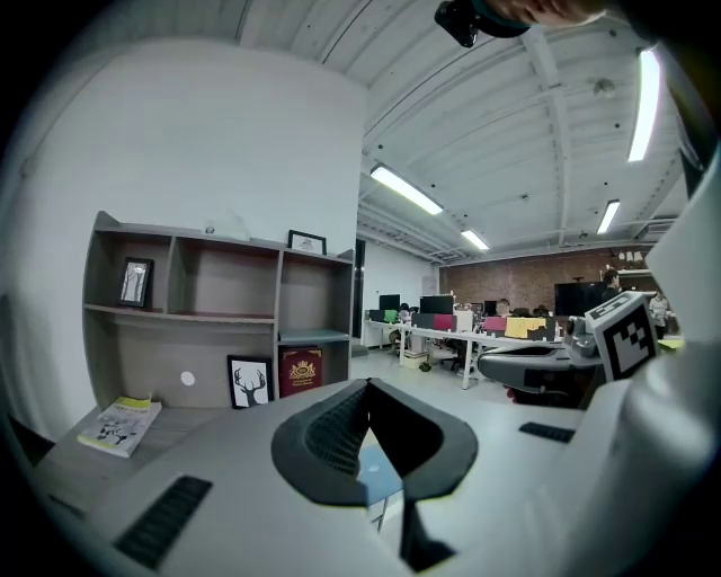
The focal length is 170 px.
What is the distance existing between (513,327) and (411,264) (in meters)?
3.554

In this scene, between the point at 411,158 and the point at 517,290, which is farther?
the point at 517,290

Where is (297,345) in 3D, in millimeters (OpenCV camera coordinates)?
(-245, 194, 604)

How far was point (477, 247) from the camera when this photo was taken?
4.099 meters

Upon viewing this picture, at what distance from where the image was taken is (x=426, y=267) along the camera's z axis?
5269 mm

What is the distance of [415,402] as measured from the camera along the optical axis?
0.238 ft

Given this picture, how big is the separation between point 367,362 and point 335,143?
10.538 feet

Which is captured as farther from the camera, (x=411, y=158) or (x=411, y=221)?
(x=411, y=221)

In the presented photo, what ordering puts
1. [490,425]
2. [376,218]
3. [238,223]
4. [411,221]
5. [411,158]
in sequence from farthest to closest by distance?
[411,221]
[376,218]
[411,158]
[490,425]
[238,223]

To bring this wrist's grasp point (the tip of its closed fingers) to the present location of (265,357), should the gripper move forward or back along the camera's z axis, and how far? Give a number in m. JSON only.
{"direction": "forward", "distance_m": 0.387}

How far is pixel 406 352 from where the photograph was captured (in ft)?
9.889

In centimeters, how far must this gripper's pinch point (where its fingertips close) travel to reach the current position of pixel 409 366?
316.6

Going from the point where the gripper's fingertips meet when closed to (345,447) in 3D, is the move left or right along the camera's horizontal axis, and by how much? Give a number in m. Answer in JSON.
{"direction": "left", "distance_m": 0.018}

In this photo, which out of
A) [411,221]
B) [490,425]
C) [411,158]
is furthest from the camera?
[411,221]

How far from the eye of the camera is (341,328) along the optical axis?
63.4cm

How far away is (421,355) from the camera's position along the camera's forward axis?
291.2 centimetres

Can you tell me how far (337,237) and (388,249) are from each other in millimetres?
3878

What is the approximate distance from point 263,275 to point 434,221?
344.5 centimetres

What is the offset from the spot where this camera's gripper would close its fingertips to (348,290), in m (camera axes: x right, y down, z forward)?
(-0.061, -0.066, 0.508)

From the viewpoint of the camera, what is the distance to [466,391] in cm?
185.4

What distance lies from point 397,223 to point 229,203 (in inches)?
124.96

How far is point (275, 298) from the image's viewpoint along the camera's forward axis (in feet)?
1.509

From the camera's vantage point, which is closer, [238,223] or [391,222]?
[238,223]

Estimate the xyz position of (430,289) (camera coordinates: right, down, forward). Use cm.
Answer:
(214.6, -14.9, 521.0)

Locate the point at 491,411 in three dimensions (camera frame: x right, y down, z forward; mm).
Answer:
(1169, 1078, 1148)

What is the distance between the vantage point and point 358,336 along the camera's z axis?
3.862m

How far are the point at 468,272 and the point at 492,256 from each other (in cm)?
86.2
